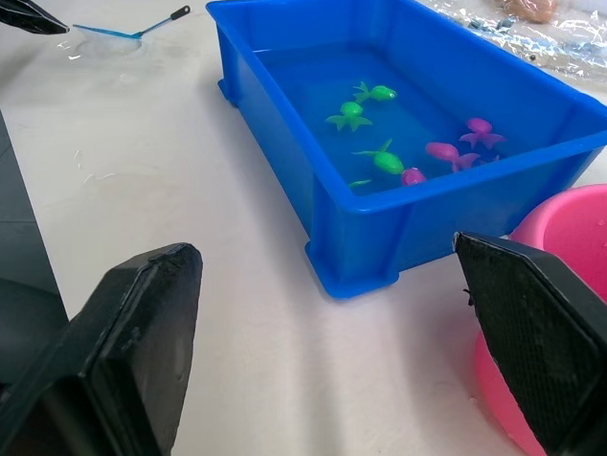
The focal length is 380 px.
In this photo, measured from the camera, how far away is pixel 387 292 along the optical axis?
22.9cm

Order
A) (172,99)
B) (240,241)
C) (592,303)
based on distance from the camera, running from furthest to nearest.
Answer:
(172,99) → (240,241) → (592,303)

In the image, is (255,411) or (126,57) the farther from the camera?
(126,57)

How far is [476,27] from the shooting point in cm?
44.8

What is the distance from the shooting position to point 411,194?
175mm

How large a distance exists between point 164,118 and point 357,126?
17.8cm

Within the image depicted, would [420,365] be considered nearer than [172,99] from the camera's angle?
Yes

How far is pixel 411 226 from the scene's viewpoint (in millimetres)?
194

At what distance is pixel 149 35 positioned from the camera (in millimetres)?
448

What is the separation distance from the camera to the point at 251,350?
20.6 centimetres

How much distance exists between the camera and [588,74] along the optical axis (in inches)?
15.33

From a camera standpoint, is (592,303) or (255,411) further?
(255,411)

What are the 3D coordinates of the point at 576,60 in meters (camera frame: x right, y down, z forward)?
(0.304, -0.186, 0.409)

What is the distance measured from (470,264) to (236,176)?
0.228 meters

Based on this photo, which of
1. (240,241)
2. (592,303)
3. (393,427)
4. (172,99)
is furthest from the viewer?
(172,99)

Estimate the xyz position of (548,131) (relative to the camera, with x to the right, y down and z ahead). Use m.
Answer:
(0.167, -0.066, 0.251)

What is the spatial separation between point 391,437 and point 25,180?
31.2cm

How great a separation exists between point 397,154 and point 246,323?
0.559 feet

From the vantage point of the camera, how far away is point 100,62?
0.406 m

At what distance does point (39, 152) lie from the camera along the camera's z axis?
310 millimetres

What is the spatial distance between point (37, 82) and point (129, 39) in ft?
0.387

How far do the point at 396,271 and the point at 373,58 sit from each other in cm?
26.7

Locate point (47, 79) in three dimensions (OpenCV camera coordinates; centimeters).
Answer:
(-26.8, -15.6, 38.4)
